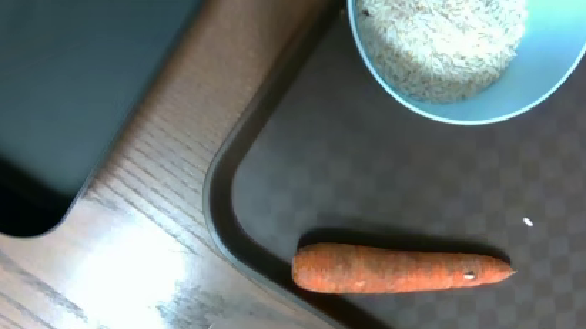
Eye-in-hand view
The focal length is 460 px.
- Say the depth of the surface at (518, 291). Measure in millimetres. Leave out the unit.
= 289
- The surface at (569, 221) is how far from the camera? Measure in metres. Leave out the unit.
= 0.287
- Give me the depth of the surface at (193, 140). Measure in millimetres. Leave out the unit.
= 266
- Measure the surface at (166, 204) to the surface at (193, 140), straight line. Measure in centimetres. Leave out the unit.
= 4.1
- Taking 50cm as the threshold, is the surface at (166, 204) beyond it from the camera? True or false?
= False
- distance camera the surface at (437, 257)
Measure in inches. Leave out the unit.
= 10.5
